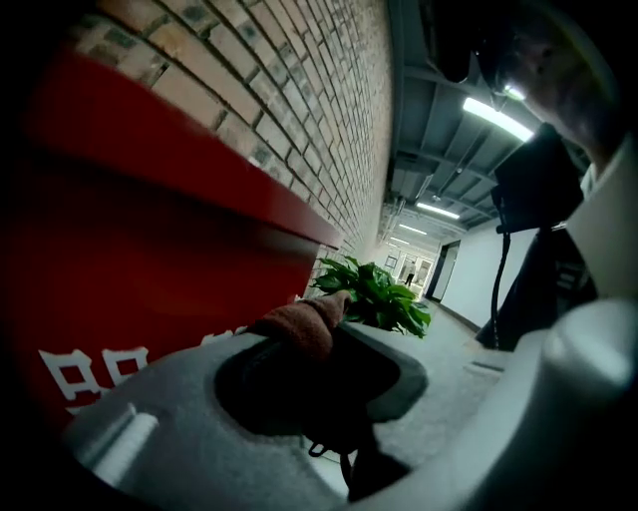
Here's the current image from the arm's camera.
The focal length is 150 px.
Would you say point column 289, row 230 or point column 364, row 137 is farther from the camera?
Answer:
Point column 364, row 137.
From where this photo was taken, how far away is point column 338, row 177? A rough figure will do.
Answer:
69 cm.
does point column 353, row 281 sit closer to the lens than point column 279, row 127 does
Answer:
No.
How far from the camera would you say point column 421, row 325 is? A rough figure will do.
Answer:
50 cm.
Tell me the distance from the viewpoint to point column 403, row 199. A rough figure will do.
Answer:
360 cm.
For the log: distance between point column 421, row 325 and point column 353, row 281? A rough figure will do.
Answer:
34 cm.
